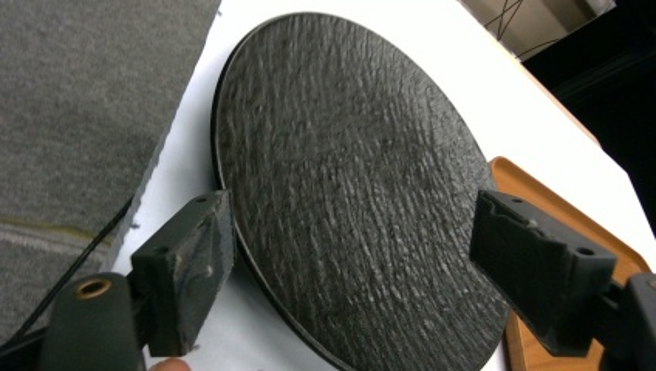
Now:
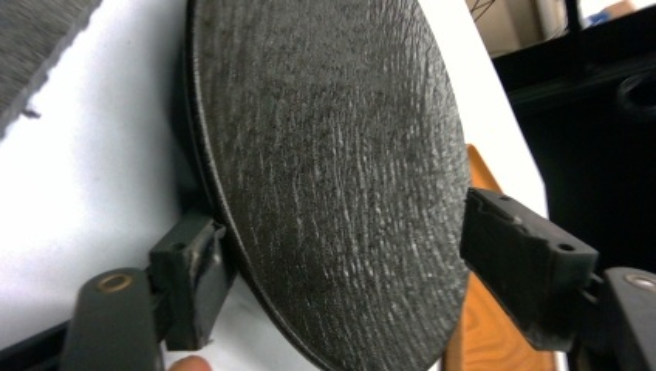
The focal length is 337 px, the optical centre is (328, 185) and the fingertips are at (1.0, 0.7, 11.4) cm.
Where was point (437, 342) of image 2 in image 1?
[479, 353]
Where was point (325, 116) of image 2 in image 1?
[334, 175]
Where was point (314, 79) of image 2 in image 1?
[319, 149]
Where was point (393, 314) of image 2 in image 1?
[426, 330]
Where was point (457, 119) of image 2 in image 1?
[472, 141]
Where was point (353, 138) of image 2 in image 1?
[363, 185]
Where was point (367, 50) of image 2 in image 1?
[365, 109]
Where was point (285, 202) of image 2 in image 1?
[305, 250]
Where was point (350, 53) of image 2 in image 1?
[349, 117]
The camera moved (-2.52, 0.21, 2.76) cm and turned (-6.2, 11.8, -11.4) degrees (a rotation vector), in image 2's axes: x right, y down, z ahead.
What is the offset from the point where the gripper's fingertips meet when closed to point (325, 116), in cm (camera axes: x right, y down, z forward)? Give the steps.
In image 1: (334, 175)
Lens distortion: small
With the camera's turn undone = (334, 175) rotated by (6.2, -11.8, 11.4) degrees = (270, 132)
Parallax in x = 270 - 325 = -55 px
Pixels from centre = 270 - 328 = -58 px
Depth = (focal length * move right - pixels from centre * move ahead) / parallax = (337 * (-2.52) - (-58) * 2.76) / (-55) = (-849.24 - (-160.08)) / (-55) = -689.16 / (-55) = 12.5 cm
Right of the camera = (x - centre x) * depth / focal length = (325 - 328) * 12.5 / 337 = -0.1 cm
Down from the camera = (y - centre y) * depth / focal length = (116 - 185) * 12.5 / 337 = -2.6 cm
Offset = (right, down, depth) - fingertips = (-0.1, -2.6, 12.5) - (1.0, 0.7, 11.4) = (-1.1, -3.3, 1.1) cm
Would the fingertips close on that exact spot? no
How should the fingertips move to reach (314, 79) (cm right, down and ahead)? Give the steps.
In image 1: (319, 149)
Lens distortion: small
With the camera's turn undone = (319, 149) rotated by (6.2, -11.8, 11.4) degrees = (259, 102)
Parallax in x = 259 - 314 = -55 px
Pixels from centre = 259 - 328 = -69 px
Depth = (focal length * move right - pixels from centre * move ahead) / parallax = (337 * (-2.52) - (-69) * 2.76) / (-55) = (-849.24 - (-190.44)) / (-55) = -658.8 / (-55) = 12.0 cm
Right of the camera = (x - centre x) * depth / focal length = (314 - 328) * 12.0 / 337 = -0.5 cm
Down from the camera = (y - centre y) * depth / focal length = (79 - 185) * 12.0 / 337 = -3.8 cm
Offset = (right, down, depth) - fingertips = (-0.5, -3.8, 12.0) - (1.0, 0.7, 11.4) = (-1.5, -4.5, 0.6) cm
Would the fingertips close on that exact spot? no
